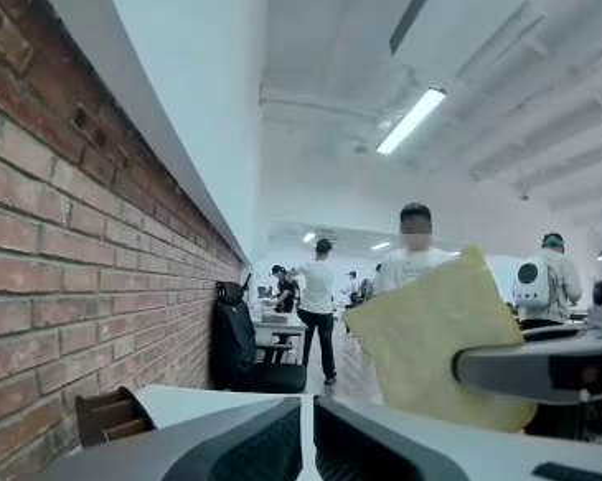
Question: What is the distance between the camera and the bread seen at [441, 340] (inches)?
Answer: 5.6 in.

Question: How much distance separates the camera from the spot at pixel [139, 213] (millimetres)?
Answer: 626 mm.

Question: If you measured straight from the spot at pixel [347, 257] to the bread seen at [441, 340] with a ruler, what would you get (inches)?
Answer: 178.5 in.

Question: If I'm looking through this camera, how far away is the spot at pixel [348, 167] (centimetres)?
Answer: 392.1 cm.

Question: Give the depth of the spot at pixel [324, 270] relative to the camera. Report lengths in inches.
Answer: 110.6 in.

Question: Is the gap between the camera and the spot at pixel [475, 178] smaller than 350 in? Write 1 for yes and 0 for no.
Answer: 1

